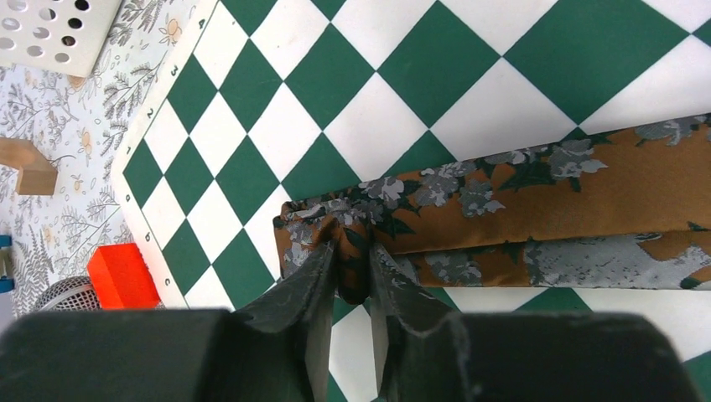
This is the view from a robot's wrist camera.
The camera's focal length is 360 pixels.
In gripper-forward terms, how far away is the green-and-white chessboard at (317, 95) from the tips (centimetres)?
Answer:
7 centimetres.
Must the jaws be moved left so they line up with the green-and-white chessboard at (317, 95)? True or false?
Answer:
True.
